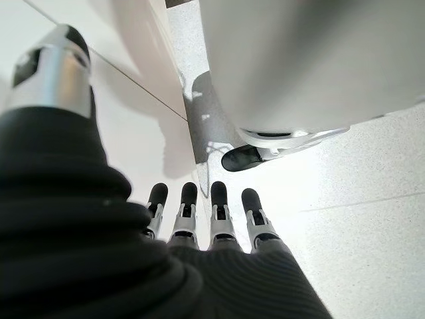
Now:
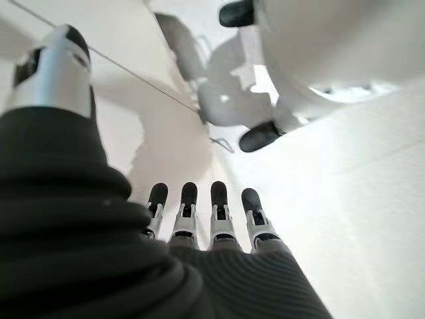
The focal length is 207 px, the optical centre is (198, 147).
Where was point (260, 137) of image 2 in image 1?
[243, 159]
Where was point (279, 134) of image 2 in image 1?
[261, 160]
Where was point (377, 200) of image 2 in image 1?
[342, 245]
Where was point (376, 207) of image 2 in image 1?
[339, 252]
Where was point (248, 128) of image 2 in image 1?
[233, 147]
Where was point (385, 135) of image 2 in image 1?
[360, 183]
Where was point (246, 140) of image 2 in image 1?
[228, 159]
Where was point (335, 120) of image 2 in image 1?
[316, 159]
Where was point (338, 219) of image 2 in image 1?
[301, 256]
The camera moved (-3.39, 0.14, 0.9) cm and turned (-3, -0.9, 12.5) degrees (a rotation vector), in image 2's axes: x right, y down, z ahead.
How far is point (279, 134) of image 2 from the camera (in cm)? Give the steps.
Match in image 1: (261, 160)
Lens distortion: small
With the camera's turn undone = (261, 160) rotated by (3, 0.9, -12.5) degrees = (265, 135)
Shift in x = 265 − 279 = -14 px
Pixels from centre = 265 − 198 = 67 px
Depth = (focal length × move right − pixels from centre × move ahead) / shift = (207 × (-3.39) − 67 × 0.9) / (-14) = (-701.73 − 60.3) / (-14) = -762.03 / (-14) = 54.4 cm
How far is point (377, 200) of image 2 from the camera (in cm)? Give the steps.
Match in image 1: (342, 245)
Lens distortion: too large to triangulate
Estimated depth ≈ 54.2 cm
